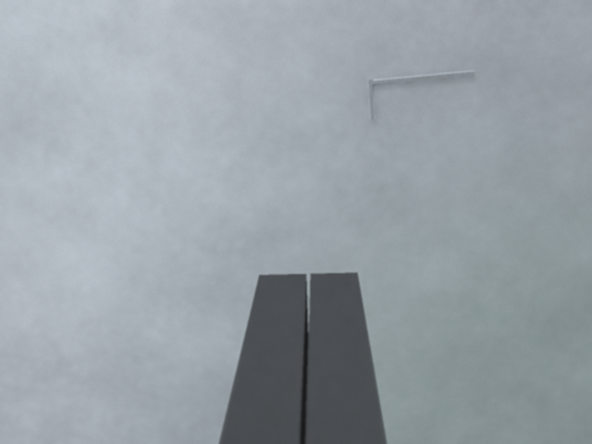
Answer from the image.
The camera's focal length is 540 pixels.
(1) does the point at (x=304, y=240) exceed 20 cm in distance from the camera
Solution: Yes
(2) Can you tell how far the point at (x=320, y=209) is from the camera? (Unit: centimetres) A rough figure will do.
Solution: 36 cm
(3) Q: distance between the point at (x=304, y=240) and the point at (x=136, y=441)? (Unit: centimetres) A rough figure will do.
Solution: 23 cm
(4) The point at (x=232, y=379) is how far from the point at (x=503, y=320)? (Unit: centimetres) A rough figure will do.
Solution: 21 cm
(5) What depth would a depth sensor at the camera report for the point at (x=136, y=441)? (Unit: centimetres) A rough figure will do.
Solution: 44 cm
